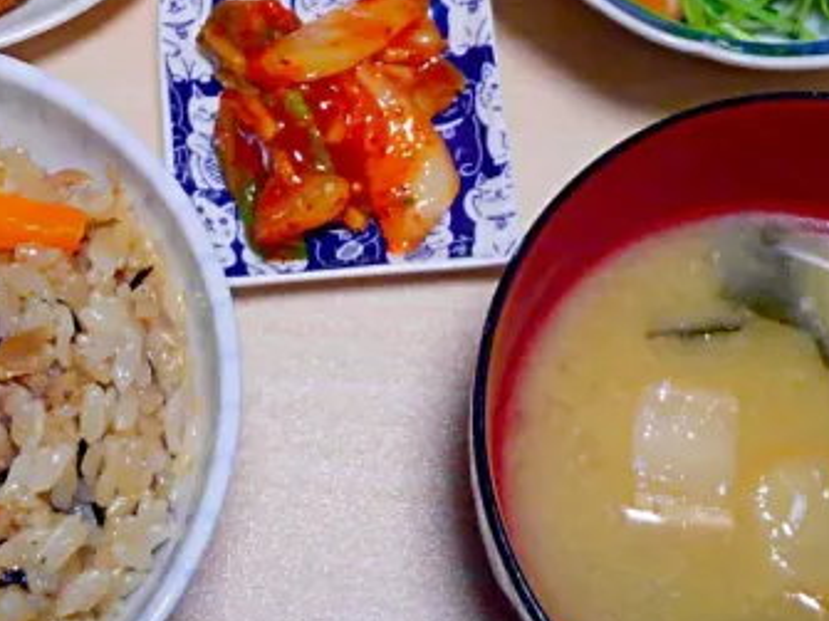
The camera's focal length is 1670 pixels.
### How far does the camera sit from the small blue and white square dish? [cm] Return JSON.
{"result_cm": 35.1}

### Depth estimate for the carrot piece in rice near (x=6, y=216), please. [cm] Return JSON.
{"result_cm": 30.4}

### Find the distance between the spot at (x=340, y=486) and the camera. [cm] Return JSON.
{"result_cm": 33.3}

